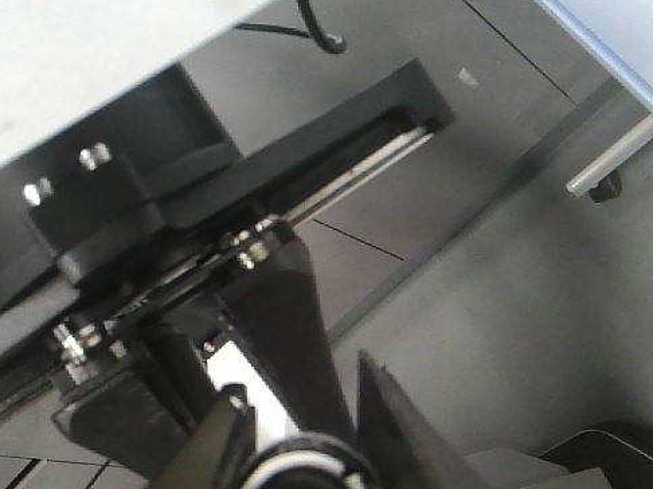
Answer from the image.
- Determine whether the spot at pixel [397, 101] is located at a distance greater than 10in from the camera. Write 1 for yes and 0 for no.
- 0
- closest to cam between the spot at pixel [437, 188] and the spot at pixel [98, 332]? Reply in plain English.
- The spot at pixel [98, 332] sits closer.
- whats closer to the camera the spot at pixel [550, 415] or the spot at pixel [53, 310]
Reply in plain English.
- The nearer one is the spot at pixel [53, 310].
